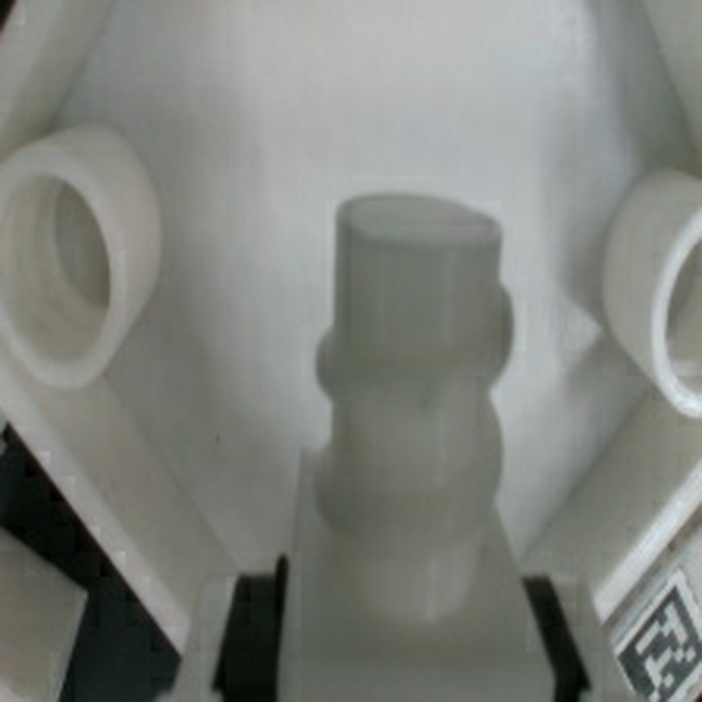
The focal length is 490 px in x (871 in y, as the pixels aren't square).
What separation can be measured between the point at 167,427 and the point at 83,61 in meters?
0.062

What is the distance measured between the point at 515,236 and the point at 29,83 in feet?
0.426

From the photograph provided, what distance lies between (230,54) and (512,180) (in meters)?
0.081

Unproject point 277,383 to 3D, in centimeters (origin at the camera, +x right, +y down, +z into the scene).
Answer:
(-2.4, 0.7, 15.2)

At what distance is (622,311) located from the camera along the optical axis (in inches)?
5.43

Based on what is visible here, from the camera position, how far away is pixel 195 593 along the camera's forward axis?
0.144m

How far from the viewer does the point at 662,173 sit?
14.0cm

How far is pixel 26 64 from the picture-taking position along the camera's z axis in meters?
0.116

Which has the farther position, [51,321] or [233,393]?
[233,393]

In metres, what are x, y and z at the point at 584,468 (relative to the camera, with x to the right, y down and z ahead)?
(0.074, 0.022, 0.161)

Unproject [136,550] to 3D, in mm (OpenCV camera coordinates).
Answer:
(-59, 31, 134)

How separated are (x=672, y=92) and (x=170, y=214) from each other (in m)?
0.143

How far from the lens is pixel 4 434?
0.498 ft

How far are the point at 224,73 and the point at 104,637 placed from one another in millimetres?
113

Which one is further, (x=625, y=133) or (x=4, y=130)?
(x=625, y=133)

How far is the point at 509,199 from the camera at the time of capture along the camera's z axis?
14.4cm

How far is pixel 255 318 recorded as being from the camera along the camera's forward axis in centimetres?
14.8

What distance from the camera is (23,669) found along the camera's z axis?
0.140m

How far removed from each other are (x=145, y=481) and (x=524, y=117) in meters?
0.125

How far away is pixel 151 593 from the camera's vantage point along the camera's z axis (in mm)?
136

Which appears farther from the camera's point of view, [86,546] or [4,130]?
[86,546]
